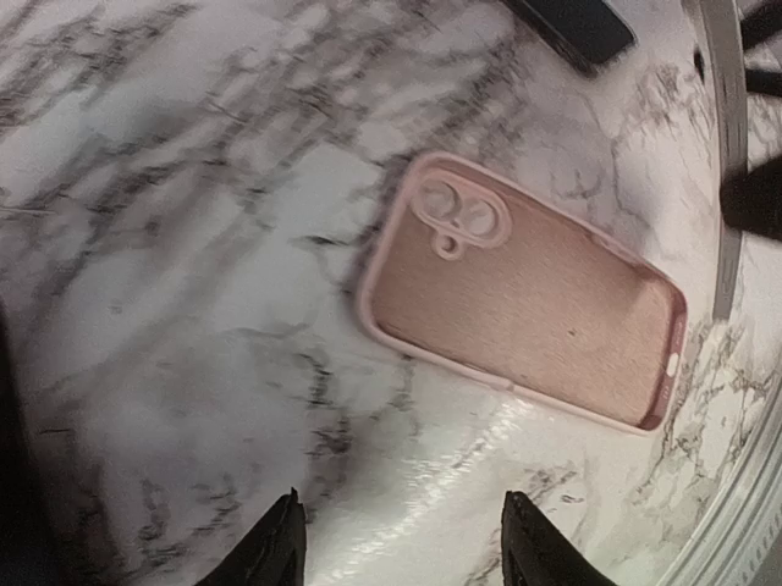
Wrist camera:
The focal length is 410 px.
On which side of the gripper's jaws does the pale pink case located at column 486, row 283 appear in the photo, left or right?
Right

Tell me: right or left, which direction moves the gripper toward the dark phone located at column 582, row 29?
Right

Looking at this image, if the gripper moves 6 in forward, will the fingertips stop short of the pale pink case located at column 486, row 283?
No

